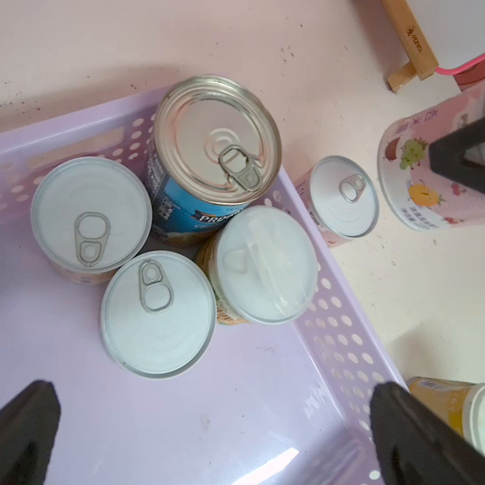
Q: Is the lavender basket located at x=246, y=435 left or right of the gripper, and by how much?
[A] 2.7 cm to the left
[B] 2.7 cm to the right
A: B
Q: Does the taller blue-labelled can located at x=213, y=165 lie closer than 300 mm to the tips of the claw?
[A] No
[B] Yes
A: B
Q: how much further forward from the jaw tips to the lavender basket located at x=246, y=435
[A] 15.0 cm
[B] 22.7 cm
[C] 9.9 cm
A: C
